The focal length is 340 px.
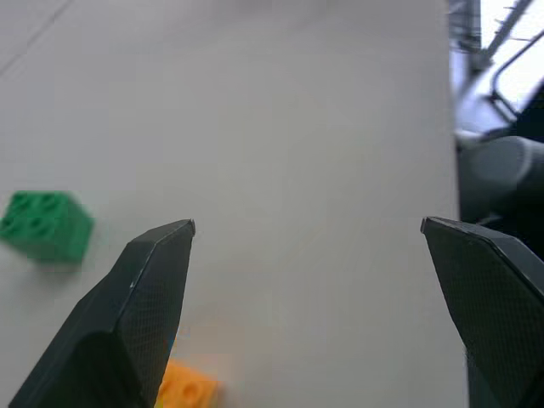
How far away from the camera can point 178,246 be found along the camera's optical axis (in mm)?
88

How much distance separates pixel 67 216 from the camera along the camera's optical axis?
188 mm

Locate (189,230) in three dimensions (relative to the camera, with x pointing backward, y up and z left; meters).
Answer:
(-0.098, -0.007, 0.024)

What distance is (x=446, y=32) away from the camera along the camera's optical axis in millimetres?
317

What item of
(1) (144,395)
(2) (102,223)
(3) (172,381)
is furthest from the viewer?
(2) (102,223)

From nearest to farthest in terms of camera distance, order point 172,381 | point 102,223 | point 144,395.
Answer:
point 144,395 → point 172,381 → point 102,223

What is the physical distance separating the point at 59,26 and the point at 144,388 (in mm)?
400

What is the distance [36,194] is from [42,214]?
0.051 ft

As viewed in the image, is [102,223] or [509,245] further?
[102,223]

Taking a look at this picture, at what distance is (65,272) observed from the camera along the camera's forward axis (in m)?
0.20

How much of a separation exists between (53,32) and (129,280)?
38.1 centimetres

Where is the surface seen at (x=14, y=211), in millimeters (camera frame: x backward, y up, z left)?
(-185, -3, 145)

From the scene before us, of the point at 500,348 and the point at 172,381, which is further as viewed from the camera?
the point at 172,381

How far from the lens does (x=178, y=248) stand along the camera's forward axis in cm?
8.8

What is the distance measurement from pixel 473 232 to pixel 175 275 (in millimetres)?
74

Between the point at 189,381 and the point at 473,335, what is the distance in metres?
0.12

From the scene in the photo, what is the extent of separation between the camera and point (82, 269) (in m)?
0.20

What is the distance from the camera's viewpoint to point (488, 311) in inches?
2.81

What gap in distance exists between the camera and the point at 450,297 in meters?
0.09

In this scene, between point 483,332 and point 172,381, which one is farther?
point 172,381

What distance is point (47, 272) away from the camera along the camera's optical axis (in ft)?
0.65

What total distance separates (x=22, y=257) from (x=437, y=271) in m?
0.23

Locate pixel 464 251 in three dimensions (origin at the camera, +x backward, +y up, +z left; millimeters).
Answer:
(-82, -11, -47)
